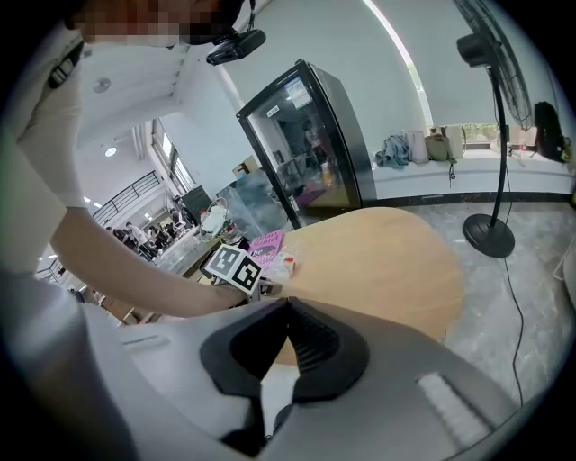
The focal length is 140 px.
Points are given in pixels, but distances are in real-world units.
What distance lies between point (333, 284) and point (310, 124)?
53.9 centimetres

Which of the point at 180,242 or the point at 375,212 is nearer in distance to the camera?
the point at 375,212

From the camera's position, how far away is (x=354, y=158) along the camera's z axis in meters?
0.491

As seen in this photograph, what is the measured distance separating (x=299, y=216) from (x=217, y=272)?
0.582 meters

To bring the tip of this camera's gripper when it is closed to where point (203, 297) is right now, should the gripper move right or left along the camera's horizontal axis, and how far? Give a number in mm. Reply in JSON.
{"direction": "left", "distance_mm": 137}

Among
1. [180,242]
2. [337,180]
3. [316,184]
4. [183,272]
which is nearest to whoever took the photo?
[337,180]

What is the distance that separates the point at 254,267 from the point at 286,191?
0.504m

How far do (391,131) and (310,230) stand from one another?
124.8 centimetres

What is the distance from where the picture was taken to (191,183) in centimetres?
373.5

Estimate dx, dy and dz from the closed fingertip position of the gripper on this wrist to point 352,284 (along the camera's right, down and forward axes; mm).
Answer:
(161, 73, 190)

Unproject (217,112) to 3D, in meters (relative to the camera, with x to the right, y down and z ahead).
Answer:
(-0.950, -1.626, 1.370)

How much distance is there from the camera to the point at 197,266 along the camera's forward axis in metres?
1.758

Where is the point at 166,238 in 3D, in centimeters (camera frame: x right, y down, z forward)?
(-518.2, 25.2, 469.5)

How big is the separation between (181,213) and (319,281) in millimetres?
6089

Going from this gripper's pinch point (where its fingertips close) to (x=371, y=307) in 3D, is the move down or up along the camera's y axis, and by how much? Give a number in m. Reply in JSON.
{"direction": "down", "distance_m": 0.100}

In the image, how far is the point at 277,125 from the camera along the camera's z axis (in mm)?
479

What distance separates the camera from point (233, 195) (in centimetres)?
141.5

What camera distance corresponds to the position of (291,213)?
0.742 meters

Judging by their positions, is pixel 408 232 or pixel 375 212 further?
pixel 375 212

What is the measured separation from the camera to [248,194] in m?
1.449

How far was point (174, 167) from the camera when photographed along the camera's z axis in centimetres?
385.8

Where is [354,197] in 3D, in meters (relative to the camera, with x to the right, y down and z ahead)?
(0.278, -0.145, 0.530)

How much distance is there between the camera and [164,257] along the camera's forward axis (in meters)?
3.065

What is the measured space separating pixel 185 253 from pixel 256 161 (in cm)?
198.4

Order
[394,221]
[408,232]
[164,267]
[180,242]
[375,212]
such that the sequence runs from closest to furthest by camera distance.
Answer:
1. [408,232]
2. [394,221]
3. [375,212]
4. [164,267]
5. [180,242]

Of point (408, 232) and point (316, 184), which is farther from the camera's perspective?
point (316, 184)

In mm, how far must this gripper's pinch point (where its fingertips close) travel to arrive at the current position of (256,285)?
175
